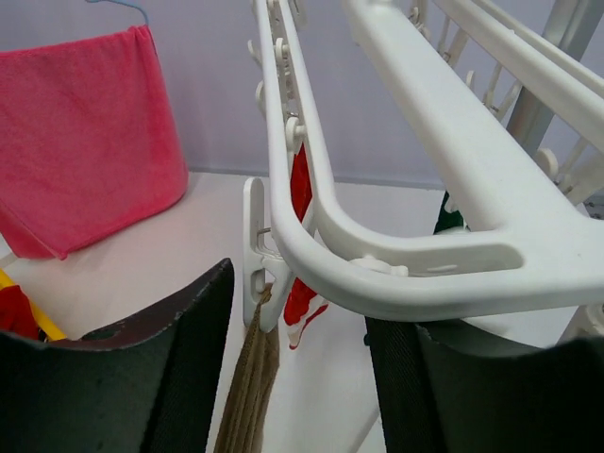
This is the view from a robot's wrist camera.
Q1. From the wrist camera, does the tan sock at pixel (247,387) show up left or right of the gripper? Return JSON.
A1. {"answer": "left"}

